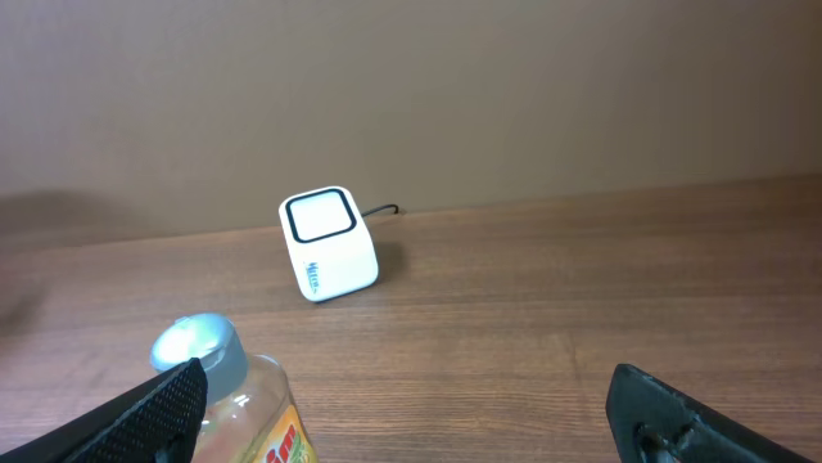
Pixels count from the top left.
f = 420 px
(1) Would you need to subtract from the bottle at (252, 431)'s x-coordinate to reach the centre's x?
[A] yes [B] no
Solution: B
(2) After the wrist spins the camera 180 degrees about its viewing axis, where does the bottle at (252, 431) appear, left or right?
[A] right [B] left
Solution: A
